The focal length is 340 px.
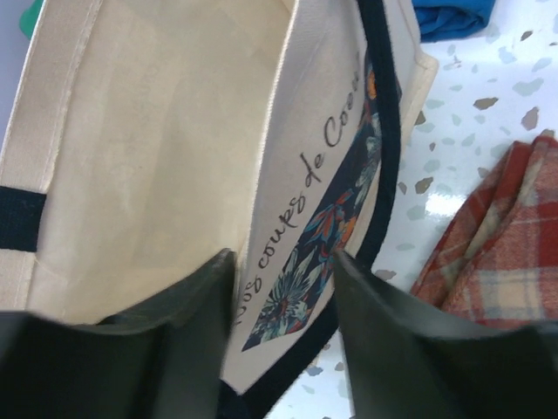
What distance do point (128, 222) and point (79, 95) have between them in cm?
9.6

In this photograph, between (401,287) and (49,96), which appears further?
(401,287)

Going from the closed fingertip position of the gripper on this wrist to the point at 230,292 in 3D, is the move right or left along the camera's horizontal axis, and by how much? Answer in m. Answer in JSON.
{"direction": "left", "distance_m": 0.020}

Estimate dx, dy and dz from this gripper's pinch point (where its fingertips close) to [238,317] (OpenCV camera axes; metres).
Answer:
(-0.017, 0.023, -0.014)

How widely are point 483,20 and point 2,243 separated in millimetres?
414

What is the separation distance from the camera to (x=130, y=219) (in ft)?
0.882

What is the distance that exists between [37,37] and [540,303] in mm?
392

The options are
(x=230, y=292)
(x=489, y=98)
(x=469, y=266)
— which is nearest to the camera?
(x=230, y=292)

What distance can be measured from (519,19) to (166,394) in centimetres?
40.5

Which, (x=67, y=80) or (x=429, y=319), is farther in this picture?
(x=67, y=80)

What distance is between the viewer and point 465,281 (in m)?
0.272

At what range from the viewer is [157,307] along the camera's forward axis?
82mm

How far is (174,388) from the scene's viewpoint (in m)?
0.069

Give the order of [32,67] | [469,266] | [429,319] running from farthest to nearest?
[469,266] → [32,67] → [429,319]

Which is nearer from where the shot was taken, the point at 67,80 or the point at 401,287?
the point at 67,80

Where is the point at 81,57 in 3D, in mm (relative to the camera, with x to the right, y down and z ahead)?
(-133, -103, 221)

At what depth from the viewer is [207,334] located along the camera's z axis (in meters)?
0.095

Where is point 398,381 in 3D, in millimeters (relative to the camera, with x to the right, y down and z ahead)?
(21, 31, 64)

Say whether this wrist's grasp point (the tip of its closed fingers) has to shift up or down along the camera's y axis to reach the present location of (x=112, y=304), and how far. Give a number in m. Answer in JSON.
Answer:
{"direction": "down", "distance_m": 0.049}

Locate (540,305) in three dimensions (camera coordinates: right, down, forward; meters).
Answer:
(0.198, 0.071, 0.263)

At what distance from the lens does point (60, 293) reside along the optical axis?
230mm

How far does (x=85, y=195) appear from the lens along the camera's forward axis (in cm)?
23.8

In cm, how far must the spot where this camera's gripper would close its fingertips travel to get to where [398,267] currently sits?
22.4

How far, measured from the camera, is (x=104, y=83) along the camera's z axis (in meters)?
0.234

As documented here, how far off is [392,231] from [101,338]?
0.329m

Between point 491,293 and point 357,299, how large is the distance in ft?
0.743

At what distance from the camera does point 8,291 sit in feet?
0.685
